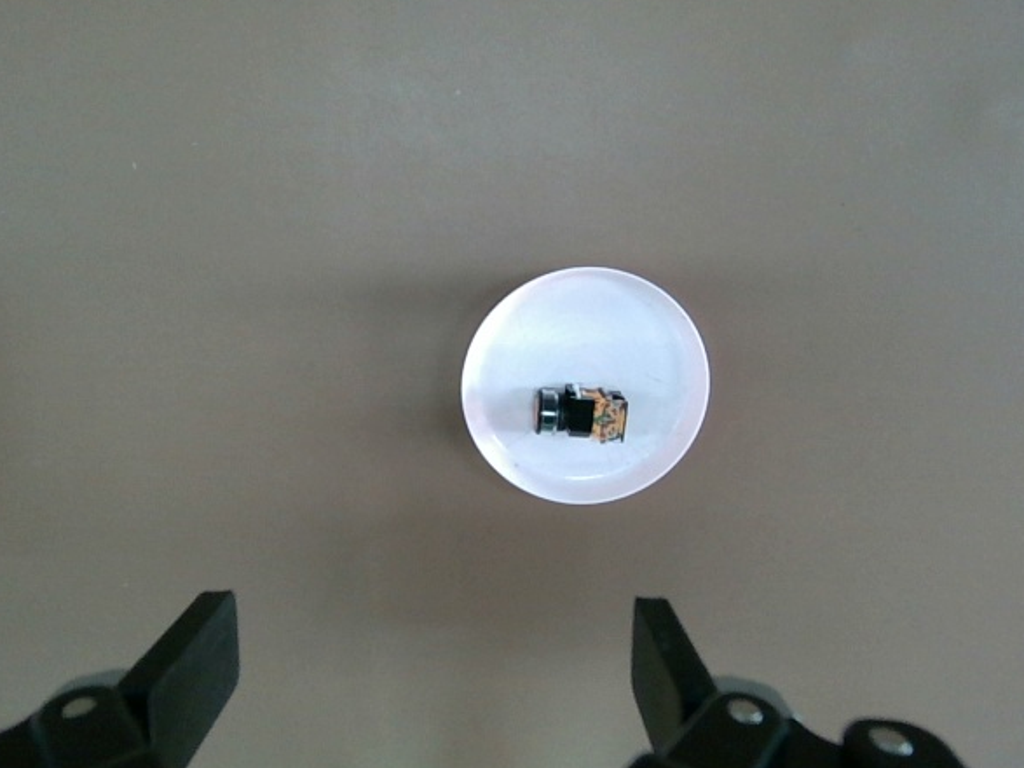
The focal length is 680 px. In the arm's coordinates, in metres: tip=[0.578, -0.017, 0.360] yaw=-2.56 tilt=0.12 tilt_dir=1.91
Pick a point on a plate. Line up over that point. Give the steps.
Plate: at (592, 329)
Going straight down, the gripper lands at: (479, 342)
Error right in the picture: about 0.085 m
Error up in the picture: about 0.007 m
Picture right, in the arm's axes = (cos(yaw), sin(yaw)) = (cos(-2.56), sin(-2.56)) = (-0.836, -0.549)
Picture up, in the arm's axes = (-sin(yaw), cos(yaw)) = (0.549, -0.836)
Move = error right * picture right + error up * picture up = 0.085 * (-0.836, -0.549) + 0.007 * (0.549, -0.836) = (-0.067, -0.053) m
Target = tip + move = (0.578, -0.017) + (-0.067, -0.053) = (0.511, -0.070) m
Distance to move = sqrt((-0.067)^2 + (-0.053)^2) = 0.085 m
Lined up to begin with (within 0.02 m)? 0.085 >= 0.02, so no
